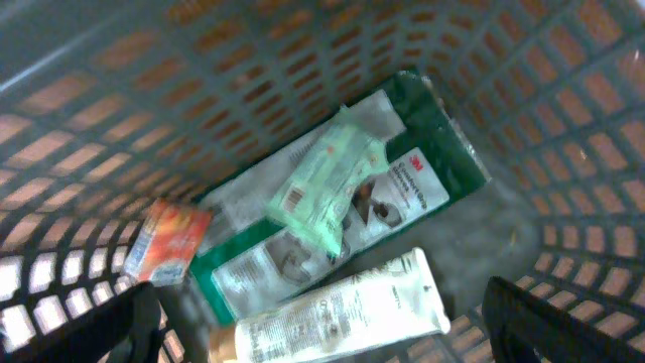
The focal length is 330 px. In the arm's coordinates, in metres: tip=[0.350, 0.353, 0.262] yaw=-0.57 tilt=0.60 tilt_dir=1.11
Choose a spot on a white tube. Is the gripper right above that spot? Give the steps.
White tube: at (343, 309)
Spot straight below the gripper: (338, 250)
Offset right in the picture ≈ 0.004 m
Offset up in the picture ≈ -0.053 m
Picture right, in the arm's axes = (cos(yaw), sin(yaw)) = (cos(-0.57), sin(-0.57)) = (0.842, -0.540)
Picture up, in the arm's axes = (-sin(yaw), cos(yaw)) = (0.540, 0.842)
Move = offset right × picture right + offset up × picture up = 0.004 × (0.842, -0.540) + (-0.053) × (0.540, 0.842) = (-0.025, -0.047) m
Goal = tip + move = (0.350, 0.353) + (-0.025, -0.047) = (0.325, 0.306) m
Distance to move = √((-0.025)² + (-0.047)²) = 0.053 m
Lined up (within 0.02 m)? 0.053 ≥ 0.02, so no
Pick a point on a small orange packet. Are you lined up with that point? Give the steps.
Small orange packet: at (165, 240)
Spot straight below the gripper: (338, 250)
Offset right in the picture ≈ -0.149 m
Offset up in the picture ≈ 0.008 m
Picture right, in the arm's axes = (cos(yaw), sin(yaw)) = (cos(-0.57), sin(-0.57)) = (0.842, -0.540)
Picture up, in the arm's axes = (-sin(yaw), cos(yaw)) = (0.540, 0.842)
Move = offset right × picture right + offset up × picture up = -0.149 × (0.842, -0.540) + 0.008 × (0.540, 0.842) = (-0.121, 0.087) m
Goal = tip + move = (0.350, 0.353) + (-0.121, 0.087) = (0.229, 0.440) m
Distance to move = √((-0.121)² + 0.087²) = 0.149 m
Lined up (within 0.02 m)? 0.149 ≥ 0.02, so no
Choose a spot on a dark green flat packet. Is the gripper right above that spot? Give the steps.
Dark green flat packet: at (442, 160)
Spot straight below the gripper: (338, 250)
Offset right in the picture ≈ 0.103 m
Offset up in the picture ≈ 0.087 m
Picture right, in the arm's axes = (cos(yaw), sin(yaw)) = (cos(-0.57), sin(-0.57)) = (0.842, -0.540)
Picture up, in the arm's axes = (-sin(yaw), cos(yaw)) = (0.540, 0.842)
Move = offset right × picture right + offset up × picture up = 0.103 × (0.842, -0.540) + 0.087 × (0.540, 0.842) = (0.134, 0.018) m
Goal = tip + move = (0.350, 0.353) + (0.134, 0.018) = (0.484, 0.371) m
Distance to move = √(0.134² + 0.018²) = 0.135 m
Lined up (within 0.02 m)? 0.135 ≥ 0.02, so no
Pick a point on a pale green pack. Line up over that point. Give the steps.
Pale green pack: at (328, 182)
Spot straight below the gripper: (338, 250)
Offset right in the picture ≈ -0.009 m
Offset up in the picture ≈ 0.061 m
Picture right, in the arm's axes = (cos(yaw), sin(yaw)) = (cos(-0.57), sin(-0.57)) = (0.842, -0.540)
Picture up, in the arm's axes = (-sin(yaw), cos(yaw)) = (0.540, 0.842)
Move = offset right × picture right + offset up × picture up = -0.009 × (0.842, -0.540) + 0.061 × (0.540, 0.842) = (0.025, 0.056) m
Goal = tip + move = (0.350, 0.353) + (0.025, 0.056) = (0.375, 0.409) m
Distance to move = √(0.025² + 0.056²) = 0.061 m
Lined up before moving (within 0.02 m)? 0.061 ≥ 0.02, so no
